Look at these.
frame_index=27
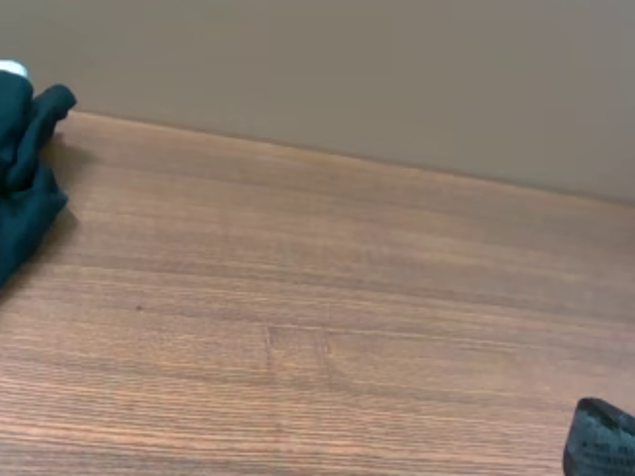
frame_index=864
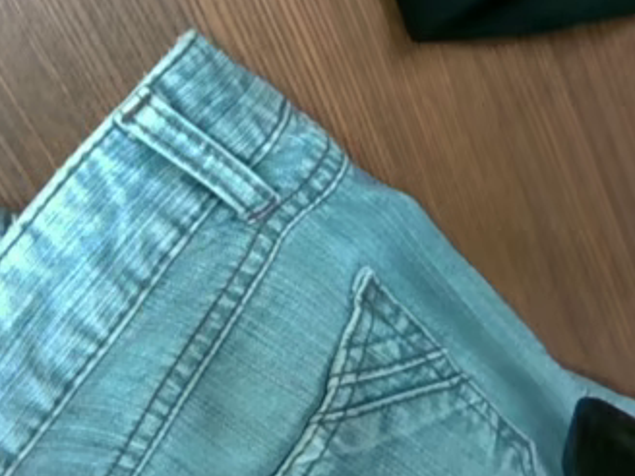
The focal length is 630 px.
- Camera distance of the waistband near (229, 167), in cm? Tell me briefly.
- Its depth is about 17.5 cm.
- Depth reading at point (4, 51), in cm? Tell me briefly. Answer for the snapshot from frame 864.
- Maybe 17.8 cm.
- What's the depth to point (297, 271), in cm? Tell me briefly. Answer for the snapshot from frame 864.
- Approximately 20.0 cm.
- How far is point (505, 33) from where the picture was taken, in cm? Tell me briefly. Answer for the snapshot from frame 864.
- Looks like 24.0 cm.
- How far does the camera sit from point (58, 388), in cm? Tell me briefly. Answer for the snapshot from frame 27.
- It's 30.7 cm away.
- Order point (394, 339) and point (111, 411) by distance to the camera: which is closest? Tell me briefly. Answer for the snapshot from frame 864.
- The nearer one is point (111, 411).
